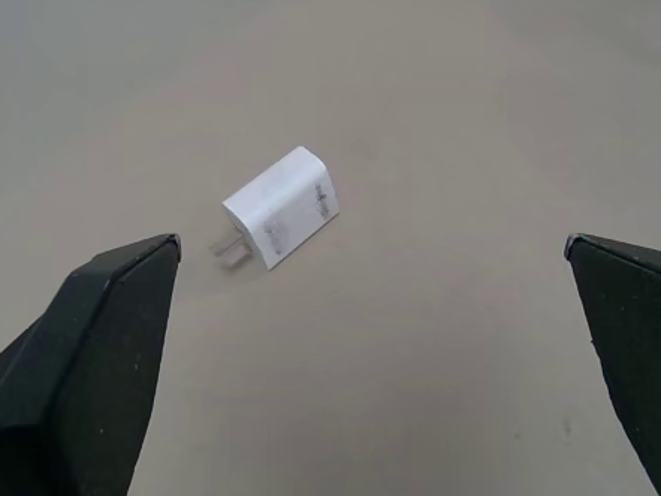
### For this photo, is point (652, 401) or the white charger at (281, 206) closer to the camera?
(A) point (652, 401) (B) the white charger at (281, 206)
(A)

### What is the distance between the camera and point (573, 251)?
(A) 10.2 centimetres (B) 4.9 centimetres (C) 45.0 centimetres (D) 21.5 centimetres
(A)

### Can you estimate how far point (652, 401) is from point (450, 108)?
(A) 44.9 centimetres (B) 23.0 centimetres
(B)

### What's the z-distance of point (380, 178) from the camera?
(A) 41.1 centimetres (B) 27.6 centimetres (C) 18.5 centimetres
(B)

